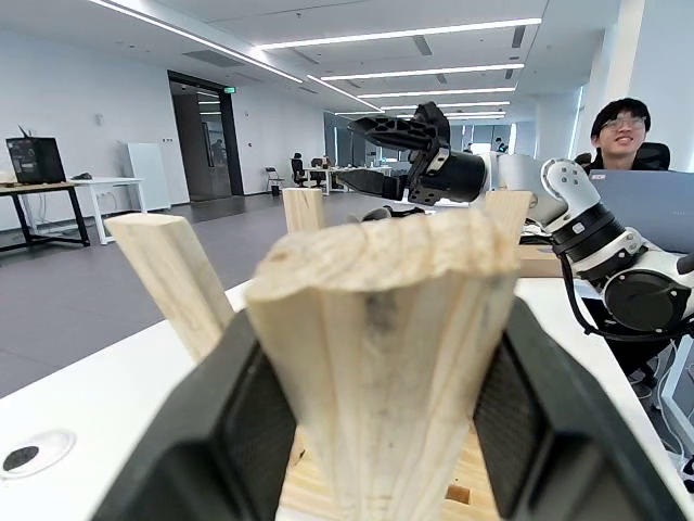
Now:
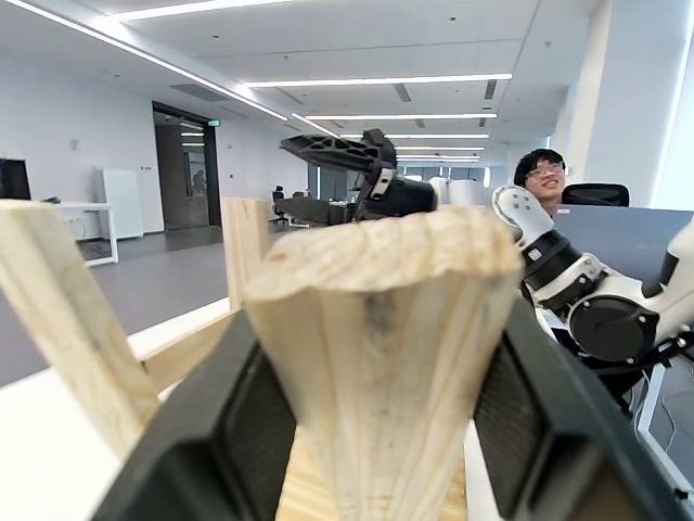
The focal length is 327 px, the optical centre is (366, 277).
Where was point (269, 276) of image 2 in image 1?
on the gripper
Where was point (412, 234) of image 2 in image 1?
on the gripper
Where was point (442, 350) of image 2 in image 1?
on the gripper
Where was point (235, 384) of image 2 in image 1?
on the gripper
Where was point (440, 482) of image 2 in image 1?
on the gripper
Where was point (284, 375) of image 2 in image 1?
on the gripper
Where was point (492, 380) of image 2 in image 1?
on the gripper
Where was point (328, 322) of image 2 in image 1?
on the gripper
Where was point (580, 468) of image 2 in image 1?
on the gripper
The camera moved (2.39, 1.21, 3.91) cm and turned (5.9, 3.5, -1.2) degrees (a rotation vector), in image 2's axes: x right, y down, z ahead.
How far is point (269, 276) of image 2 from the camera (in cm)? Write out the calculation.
In image 1: it moves with the camera, so can't triangulate
Depth by eye ≈ 6.3 cm
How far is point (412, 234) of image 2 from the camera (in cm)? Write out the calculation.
In image 1: it moves with the camera, so can't triangulate
Depth by eye ≈ 6.6 cm
